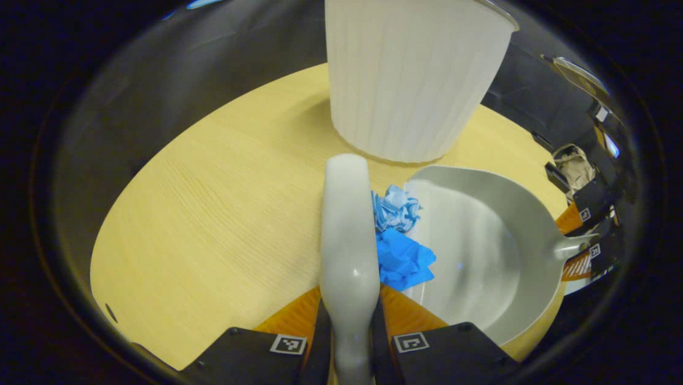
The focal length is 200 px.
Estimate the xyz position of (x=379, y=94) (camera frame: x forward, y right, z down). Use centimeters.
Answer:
(15.3, 3.3, -10.0)

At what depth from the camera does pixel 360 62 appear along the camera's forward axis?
0.133 meters

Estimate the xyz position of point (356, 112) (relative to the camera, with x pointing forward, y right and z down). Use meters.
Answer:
(0.189, 0.015, -0.095)

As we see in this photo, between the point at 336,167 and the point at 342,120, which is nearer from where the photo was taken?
the point at 336,167

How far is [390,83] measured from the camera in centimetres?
13.9

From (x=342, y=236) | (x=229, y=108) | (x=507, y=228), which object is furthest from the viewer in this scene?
(x=229, y=108)

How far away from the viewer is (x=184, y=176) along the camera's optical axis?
0.638 ft

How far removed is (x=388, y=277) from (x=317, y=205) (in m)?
0.098

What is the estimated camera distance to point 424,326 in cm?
6.6

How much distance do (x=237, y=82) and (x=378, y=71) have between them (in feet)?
1.111

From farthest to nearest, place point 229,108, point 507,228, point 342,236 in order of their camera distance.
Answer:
1. point 229,108
2. point 507,228
3. point 342,236

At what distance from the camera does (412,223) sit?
6.88 inches

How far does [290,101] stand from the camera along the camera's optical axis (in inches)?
12.01

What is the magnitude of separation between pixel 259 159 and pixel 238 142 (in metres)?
0.056

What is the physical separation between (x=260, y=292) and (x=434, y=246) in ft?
0.550

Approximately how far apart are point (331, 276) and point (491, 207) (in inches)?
8.68

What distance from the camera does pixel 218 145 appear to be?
0.231m

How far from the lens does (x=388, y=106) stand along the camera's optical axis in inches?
6.31

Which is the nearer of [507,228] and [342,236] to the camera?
[342,236]

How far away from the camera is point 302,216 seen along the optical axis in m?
0.177

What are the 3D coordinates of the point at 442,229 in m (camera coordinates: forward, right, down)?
(0.184, 0.107, 0.044)

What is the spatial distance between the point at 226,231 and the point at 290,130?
0.171 metres

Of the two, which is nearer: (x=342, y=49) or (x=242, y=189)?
(x=342, y=49)
